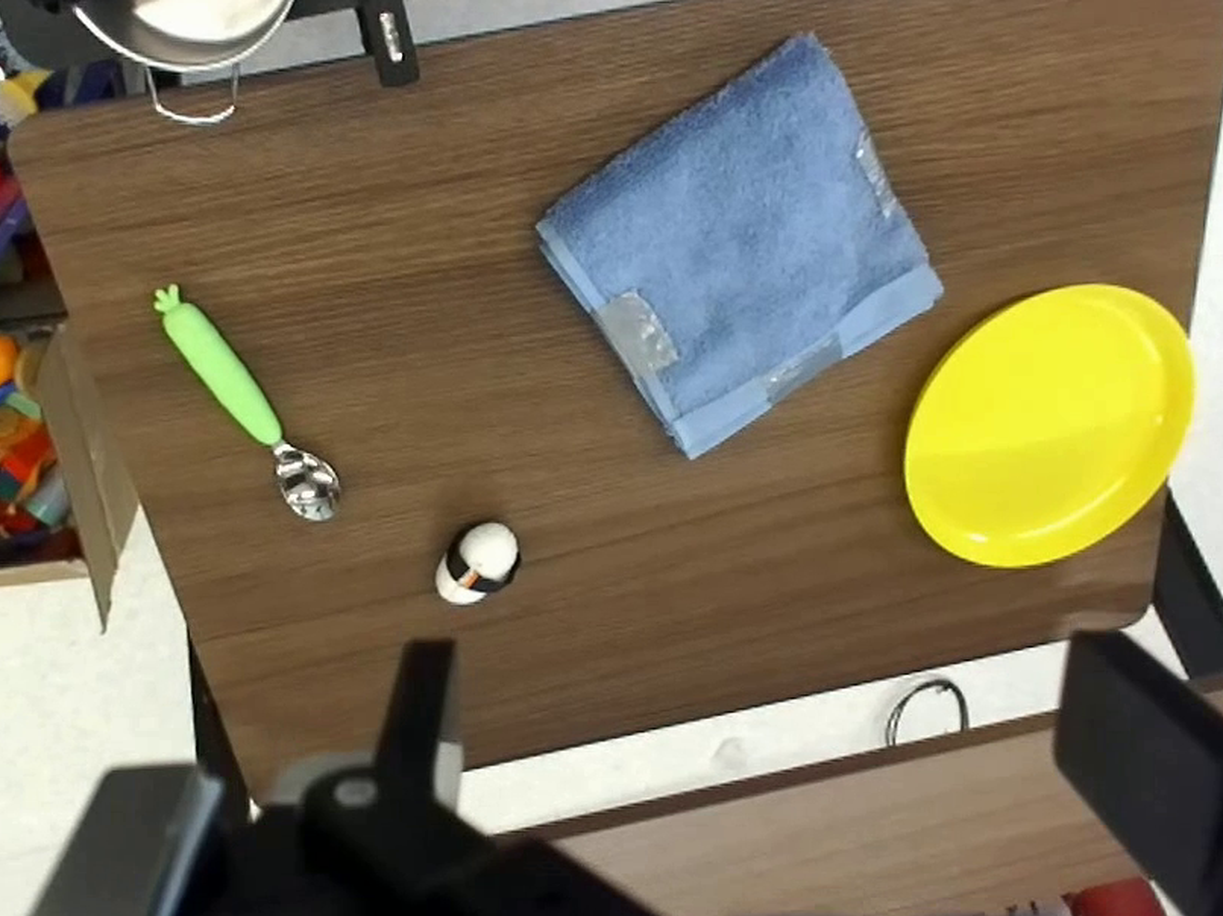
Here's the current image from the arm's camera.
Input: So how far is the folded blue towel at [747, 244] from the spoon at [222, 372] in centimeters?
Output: 27.3
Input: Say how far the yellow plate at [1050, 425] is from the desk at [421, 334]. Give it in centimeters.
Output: 37.9
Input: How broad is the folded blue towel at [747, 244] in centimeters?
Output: 16.3
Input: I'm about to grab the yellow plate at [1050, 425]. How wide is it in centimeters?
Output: 18.5
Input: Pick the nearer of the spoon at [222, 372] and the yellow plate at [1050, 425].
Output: spoon
